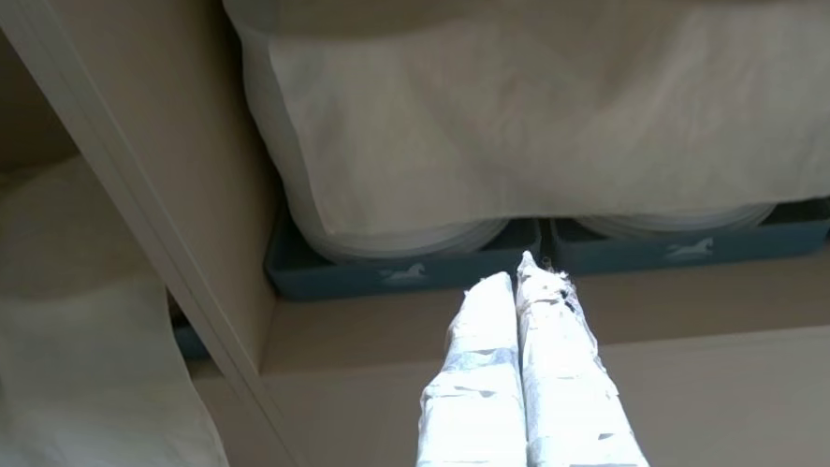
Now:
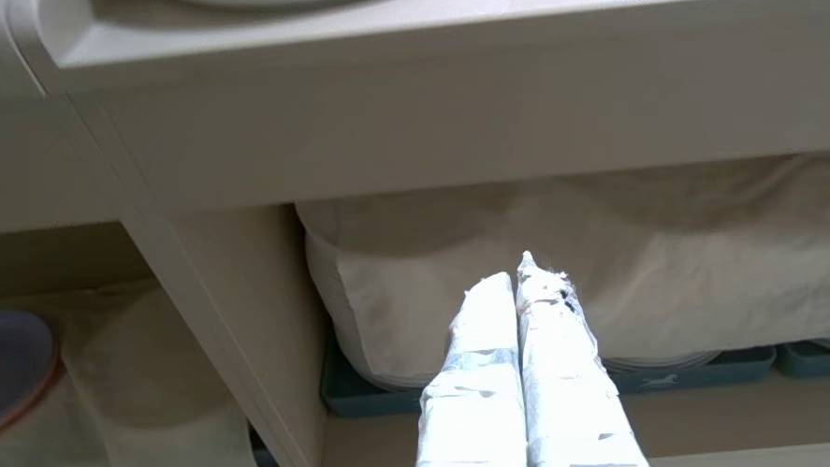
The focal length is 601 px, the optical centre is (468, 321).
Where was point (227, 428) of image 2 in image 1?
[141, 298]
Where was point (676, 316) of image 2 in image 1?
[716, 143]
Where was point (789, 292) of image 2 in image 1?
out of view
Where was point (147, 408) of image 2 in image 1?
[43, 279]
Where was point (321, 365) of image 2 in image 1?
[266, 234]
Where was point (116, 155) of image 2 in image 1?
out of view
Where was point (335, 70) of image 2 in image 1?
out of view
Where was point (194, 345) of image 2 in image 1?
[110, 212]
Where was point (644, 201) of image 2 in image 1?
out of view
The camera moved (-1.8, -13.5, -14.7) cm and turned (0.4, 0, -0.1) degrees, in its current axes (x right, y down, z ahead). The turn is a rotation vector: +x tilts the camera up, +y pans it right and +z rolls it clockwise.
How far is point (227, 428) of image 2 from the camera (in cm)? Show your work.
In image 1: (141, 298)
Lens distortion: small
With the camera's turn undone = (141, 298) rotated by (-0.4, 0, 0.1) degrees = (141, 302)
Disparity in y = 302 - 428 = -126 px
Pixels from centre = 302 - 321 = -19 px
Depth = (focal length · move down - pixels from centre · move ahead) / disparity = (601 · (-13.5) - (-19) · (-14.7)) / (-126) = (-8113.5 - 279.3) / (-126) = -8392.8 / (-126) = 66.6 cm
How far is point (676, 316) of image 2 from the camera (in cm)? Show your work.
In image 1: (716, 143)
Lens distortion: small
With the camera's turn undone = (716, 143) rotated by (-0.4, 0, 0.1) degrees = (716, 148)
Disparity in y = 148 - 316 = -168 px
Pixels from centre = 148 - 321 = -173 px
Depth = (focal length · move down - pixels from centre · move ahead) / disparity = (601 · (-13.5) - (-173) · (-14.7)) / (-168) = (-8113.5 - 2543.1) / (-168) = -10656.6 / (-168) = 63.4 cm
